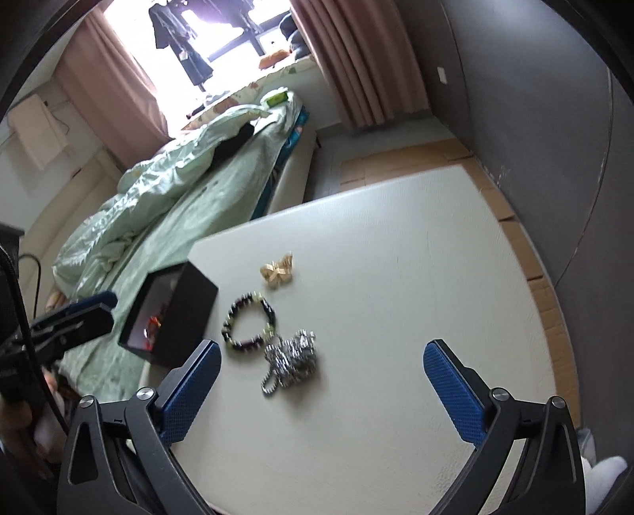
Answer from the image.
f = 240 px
What is the distance between pixel 365,74 and pixel 317,108, measured point to point?
[A] 45 cm
[B] 72 cm
[C] 28 cm
[D] 17 cm
A
Give me the depth of pixel 363,106.
[A] 966 cm
[B] 247 cm
[C] 125 cm
[D] 488 cm
C
Is pixel 308,350 less than 13 cm from the camera?
[A] Yes
[B] No
B
More than 50 cm between the camera and pixel 442,125?
[A] No
[B] Yes
B
How far away from the viewer does pixel 235,436 sit?
[A] 32 cm
[B] 16 cm
B
